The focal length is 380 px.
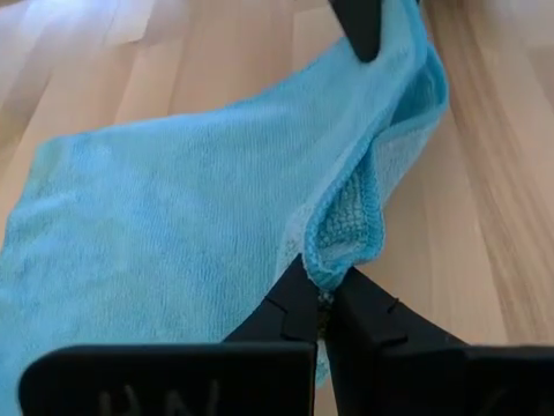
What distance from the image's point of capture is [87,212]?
0.25 m

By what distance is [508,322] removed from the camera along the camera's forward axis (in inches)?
5.86

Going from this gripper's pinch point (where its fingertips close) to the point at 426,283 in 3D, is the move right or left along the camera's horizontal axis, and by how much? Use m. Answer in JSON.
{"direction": "right", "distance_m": 0.056}

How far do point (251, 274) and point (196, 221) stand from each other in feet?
0.16

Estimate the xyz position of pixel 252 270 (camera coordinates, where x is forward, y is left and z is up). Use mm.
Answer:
(189, 13, -32)

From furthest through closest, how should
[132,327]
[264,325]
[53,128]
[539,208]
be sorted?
[53,128], [132,327], [539,208], [264,325]

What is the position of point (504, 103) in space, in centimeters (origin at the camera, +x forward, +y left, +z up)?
(20.3, -12.5, 5.8)

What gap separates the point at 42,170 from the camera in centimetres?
28.3

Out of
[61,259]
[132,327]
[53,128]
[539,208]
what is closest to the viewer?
[539,208]

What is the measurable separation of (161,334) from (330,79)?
0.18 metres

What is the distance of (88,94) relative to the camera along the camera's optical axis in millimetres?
326

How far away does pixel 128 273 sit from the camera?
211 millimetres

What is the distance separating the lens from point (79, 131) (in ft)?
0.99

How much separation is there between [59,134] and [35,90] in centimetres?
8.7

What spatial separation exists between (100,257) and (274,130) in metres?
0.13

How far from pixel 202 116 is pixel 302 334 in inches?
8.82

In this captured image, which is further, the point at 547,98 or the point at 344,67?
the point at 344,67

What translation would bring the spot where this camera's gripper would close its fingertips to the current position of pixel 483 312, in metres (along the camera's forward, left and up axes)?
(0.044, -0.075, -0.024)

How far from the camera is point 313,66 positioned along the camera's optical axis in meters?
0.25

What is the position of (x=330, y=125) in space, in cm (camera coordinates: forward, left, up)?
(22.1, -3.2, 4.9)

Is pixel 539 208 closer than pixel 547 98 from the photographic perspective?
Yes

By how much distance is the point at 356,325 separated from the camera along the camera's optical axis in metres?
0.07

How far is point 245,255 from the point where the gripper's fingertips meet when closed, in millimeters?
91

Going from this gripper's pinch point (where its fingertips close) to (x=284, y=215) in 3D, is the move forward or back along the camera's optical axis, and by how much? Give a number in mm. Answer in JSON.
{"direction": "forward", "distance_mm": 90}

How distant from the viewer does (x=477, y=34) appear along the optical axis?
0.768 feet

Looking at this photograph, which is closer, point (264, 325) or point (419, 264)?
point (264, 325)

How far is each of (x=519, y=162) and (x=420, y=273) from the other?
7.8cm
